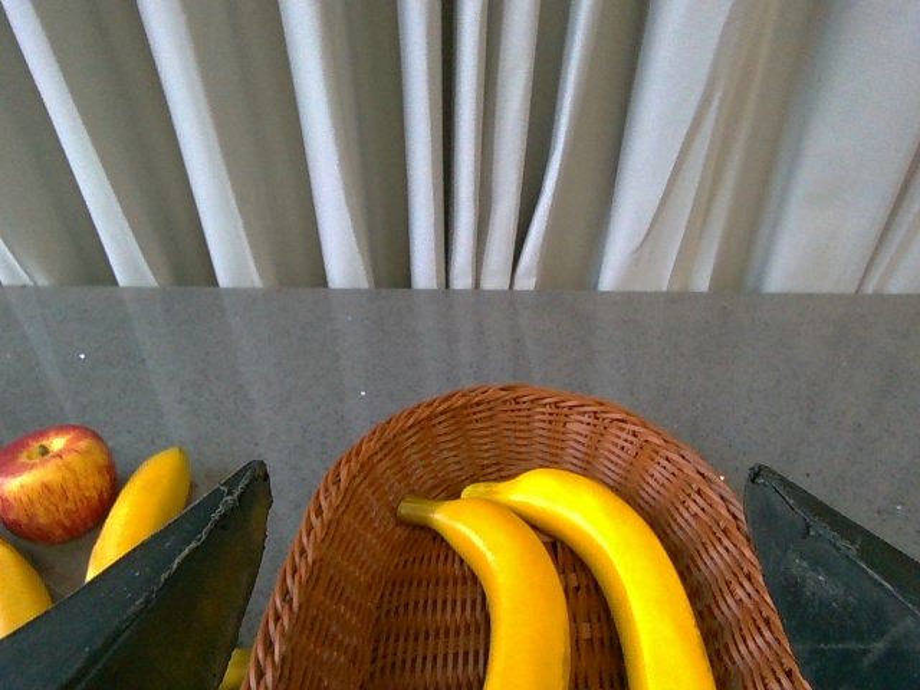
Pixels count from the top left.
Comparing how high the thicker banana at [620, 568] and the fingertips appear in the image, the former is lower.
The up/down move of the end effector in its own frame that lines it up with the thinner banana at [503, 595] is 175 mm down.
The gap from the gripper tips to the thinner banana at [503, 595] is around 206 mm.
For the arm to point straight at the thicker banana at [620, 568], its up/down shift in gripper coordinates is 174 mm down.
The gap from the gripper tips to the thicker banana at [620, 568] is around 226 mm.
